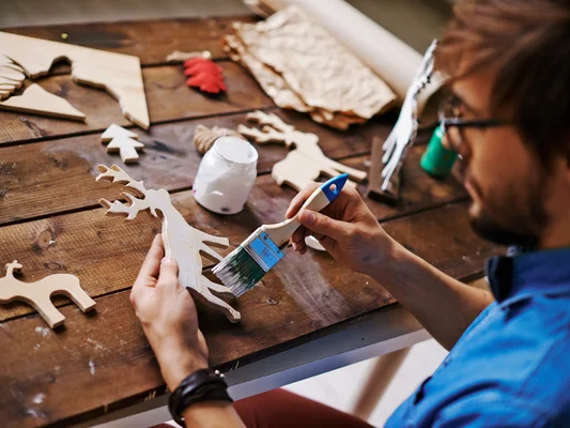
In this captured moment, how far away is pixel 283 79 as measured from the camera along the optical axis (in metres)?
1.58

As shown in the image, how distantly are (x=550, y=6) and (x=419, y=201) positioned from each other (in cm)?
84

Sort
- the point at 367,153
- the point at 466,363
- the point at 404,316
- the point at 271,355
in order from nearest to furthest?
the point at 466,363 → the point at 271,355 → the point at 404,316 → the point at 367,153

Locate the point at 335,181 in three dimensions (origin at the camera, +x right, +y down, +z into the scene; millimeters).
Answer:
(90, -58, 1014)

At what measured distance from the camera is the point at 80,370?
803 mm

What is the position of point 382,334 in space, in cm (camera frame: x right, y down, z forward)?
(19, 24, 112)

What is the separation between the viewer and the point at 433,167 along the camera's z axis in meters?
1.51

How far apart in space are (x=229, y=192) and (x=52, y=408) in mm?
510

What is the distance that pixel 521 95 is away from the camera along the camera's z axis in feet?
2.03

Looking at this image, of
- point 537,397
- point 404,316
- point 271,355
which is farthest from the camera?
point 404,316

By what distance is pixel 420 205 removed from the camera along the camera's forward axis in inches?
54.8

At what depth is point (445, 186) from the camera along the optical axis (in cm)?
149

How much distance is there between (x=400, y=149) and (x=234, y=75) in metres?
0.54

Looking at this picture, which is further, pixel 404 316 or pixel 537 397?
pixel 404 316

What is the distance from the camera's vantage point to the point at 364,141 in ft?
5.01

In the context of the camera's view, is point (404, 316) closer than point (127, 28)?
Yes

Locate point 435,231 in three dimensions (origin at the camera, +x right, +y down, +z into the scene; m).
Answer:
(0.35, 0.04, 1.33)

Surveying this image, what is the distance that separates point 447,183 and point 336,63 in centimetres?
49

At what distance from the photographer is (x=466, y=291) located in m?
1.10

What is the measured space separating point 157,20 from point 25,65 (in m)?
0.50

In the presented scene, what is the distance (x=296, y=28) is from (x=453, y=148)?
1080mm

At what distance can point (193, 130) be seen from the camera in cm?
134

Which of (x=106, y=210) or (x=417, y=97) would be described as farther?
(x=417, y=97)
